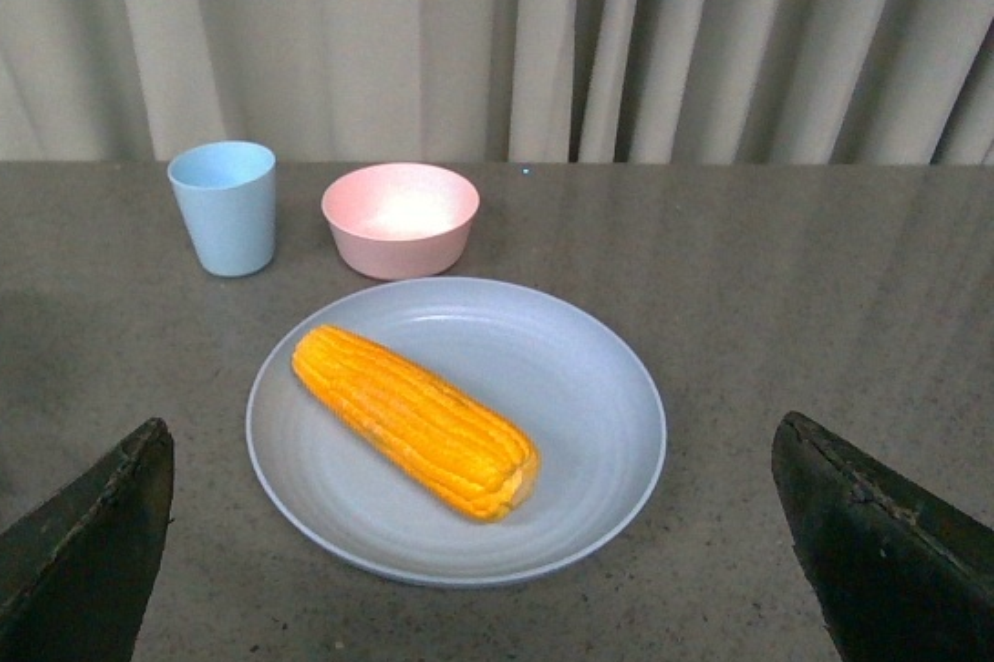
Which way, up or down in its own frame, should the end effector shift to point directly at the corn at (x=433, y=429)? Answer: Down
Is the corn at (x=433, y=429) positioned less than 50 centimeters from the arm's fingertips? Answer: Yes
